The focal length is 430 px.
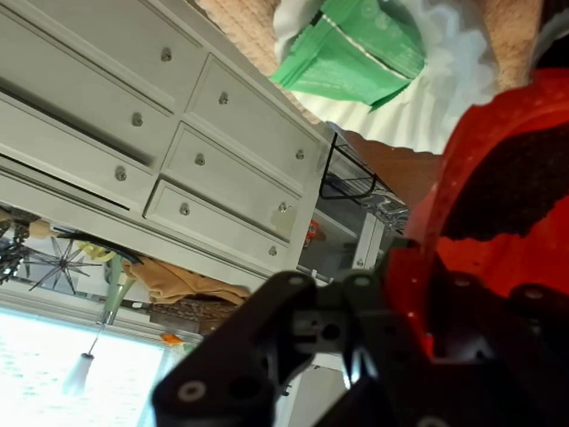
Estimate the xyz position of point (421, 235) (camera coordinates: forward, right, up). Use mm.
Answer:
(134, 43, -7)

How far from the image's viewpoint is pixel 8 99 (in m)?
1.336

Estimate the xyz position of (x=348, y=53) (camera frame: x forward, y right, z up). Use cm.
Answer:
(27.0, 4.1, 10.0)

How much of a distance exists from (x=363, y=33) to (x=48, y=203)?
1426 mm

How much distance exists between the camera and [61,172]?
1429 mm

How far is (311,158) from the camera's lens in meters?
2.133

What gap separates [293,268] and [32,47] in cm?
132.1

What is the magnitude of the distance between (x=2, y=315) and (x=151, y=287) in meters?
0.679

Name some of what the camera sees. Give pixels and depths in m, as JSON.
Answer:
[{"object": "green packet", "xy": [355, 56], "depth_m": 0.271}]

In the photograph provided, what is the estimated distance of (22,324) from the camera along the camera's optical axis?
199.2 centimetres

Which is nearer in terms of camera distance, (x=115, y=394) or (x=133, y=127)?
(x=133, y=127)

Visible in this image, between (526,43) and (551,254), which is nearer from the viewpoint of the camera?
(551,254)

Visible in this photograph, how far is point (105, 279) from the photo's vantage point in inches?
76.75

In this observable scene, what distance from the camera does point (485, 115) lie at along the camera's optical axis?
0.445 ft

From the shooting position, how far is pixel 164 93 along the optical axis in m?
1.648

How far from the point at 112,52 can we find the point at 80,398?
1595 mm

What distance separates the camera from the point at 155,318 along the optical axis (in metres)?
2.065

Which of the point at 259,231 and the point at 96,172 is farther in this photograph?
the point at 259,231
